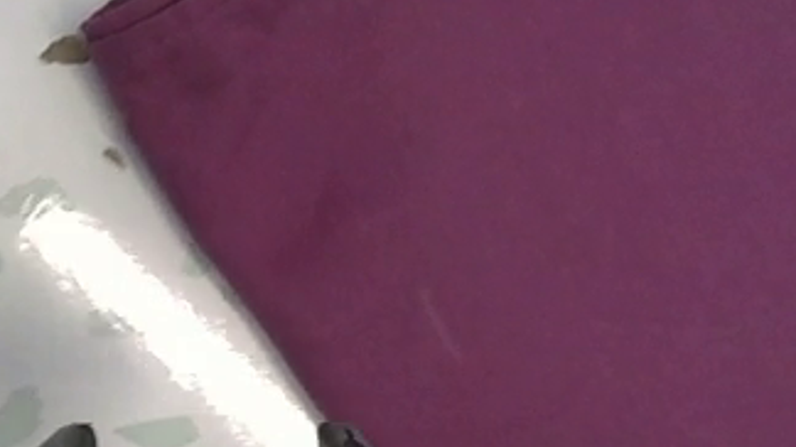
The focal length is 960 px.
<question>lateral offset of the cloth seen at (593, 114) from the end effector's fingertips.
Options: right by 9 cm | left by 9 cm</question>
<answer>right by 9 cm</answer>
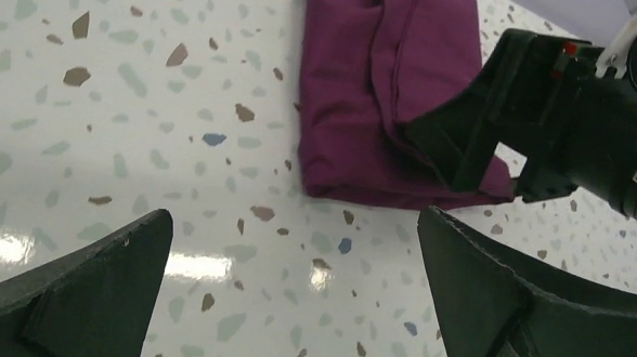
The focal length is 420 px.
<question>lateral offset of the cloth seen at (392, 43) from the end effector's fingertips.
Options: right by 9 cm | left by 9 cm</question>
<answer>right by 9 cm</answer>
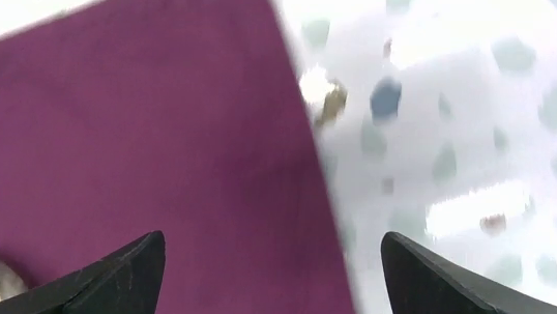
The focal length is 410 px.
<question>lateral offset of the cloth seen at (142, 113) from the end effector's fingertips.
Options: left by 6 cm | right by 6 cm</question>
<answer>left by 6 cm</answer>
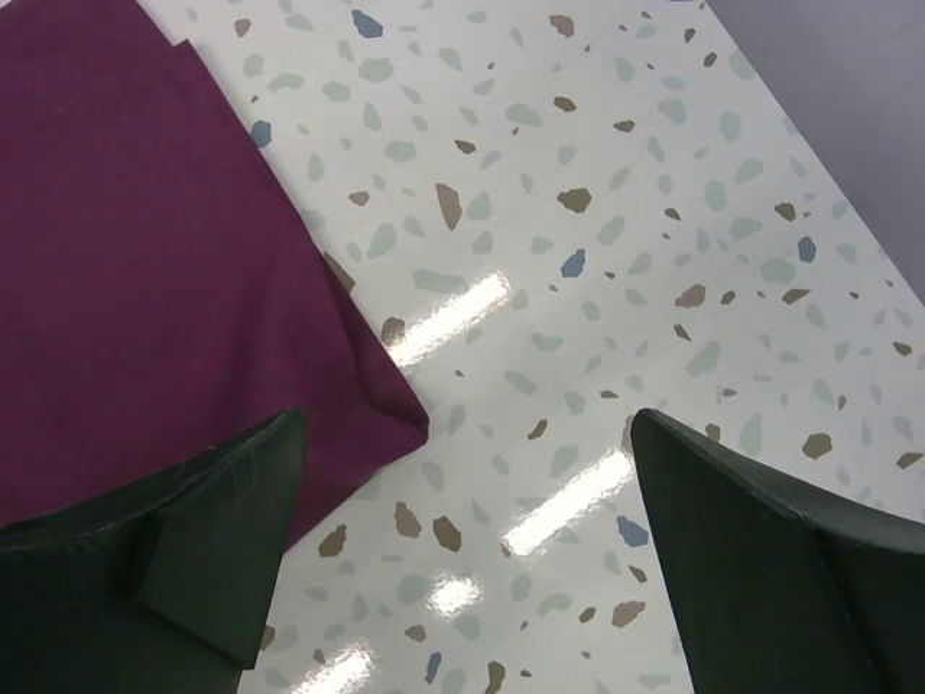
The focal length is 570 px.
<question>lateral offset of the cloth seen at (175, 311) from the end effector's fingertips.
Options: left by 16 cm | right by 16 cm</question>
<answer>left by 16 cm</answer>
